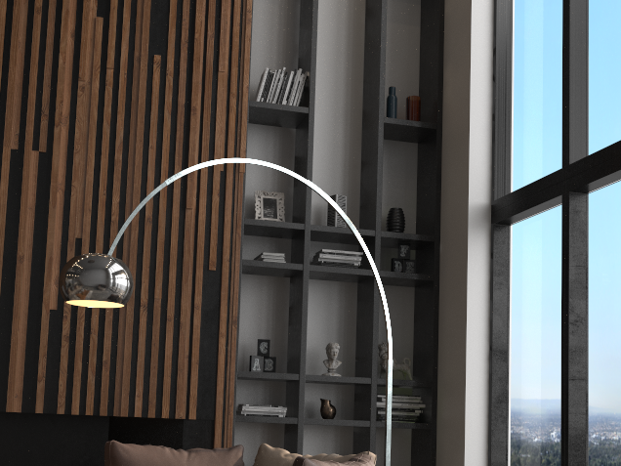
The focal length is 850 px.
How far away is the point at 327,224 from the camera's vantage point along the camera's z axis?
6.10m

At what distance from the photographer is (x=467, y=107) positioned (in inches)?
234

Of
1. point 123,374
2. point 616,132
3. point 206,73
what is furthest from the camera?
point 206,73

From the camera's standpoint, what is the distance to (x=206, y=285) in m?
5.43

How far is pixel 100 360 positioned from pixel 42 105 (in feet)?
5.34

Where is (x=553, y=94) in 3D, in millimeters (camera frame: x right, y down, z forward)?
(1471, -830, 5443)

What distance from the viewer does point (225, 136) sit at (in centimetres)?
567

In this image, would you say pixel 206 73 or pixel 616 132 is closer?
pixel 616 132

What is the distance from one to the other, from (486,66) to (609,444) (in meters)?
2.72

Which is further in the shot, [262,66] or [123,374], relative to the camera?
[262,66]

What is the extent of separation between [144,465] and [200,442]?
1.19 m

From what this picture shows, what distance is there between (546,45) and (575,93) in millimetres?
631

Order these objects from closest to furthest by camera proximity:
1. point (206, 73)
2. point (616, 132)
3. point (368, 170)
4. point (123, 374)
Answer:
1. point (616, 132)
2. point (123, 374)
3. point (206, 73)
4. point (368, 170)

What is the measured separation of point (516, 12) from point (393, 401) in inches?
108

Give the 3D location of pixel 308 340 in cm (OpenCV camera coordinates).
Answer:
(-2, 77, 606)

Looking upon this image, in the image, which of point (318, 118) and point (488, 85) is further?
point (318, 118)

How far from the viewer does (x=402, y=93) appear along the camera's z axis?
6.65 metres

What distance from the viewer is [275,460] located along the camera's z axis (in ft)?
14.0

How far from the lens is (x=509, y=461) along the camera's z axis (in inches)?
213

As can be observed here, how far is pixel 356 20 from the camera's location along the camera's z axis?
6.66 meters

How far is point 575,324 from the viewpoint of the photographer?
15.7ft

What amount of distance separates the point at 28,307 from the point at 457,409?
9.23 ft

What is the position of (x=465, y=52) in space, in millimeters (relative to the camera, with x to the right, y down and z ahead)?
(1046, -1215, 6081)
